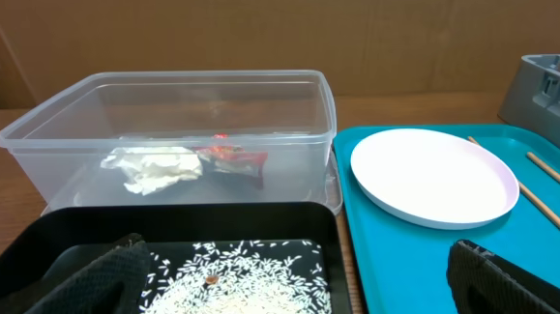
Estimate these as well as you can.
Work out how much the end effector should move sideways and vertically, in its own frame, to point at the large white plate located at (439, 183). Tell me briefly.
Shift 6.6 inches right and 5.4 inches down.
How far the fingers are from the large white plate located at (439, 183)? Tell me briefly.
12.8 inches from the fingertips.
